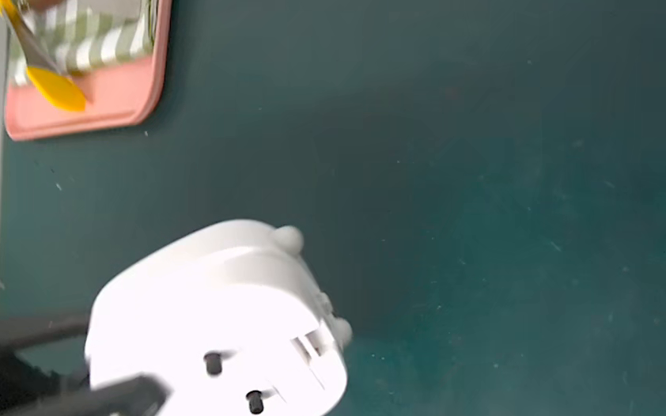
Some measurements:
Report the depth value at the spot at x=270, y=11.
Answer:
0.379 meters.
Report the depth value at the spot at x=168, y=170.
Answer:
0.427 meters.
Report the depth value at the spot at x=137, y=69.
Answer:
0.458 meters.
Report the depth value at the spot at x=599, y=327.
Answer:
0.214 meters.
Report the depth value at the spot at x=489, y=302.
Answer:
0.244 meters.
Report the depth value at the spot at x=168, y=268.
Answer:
0.192 meters.
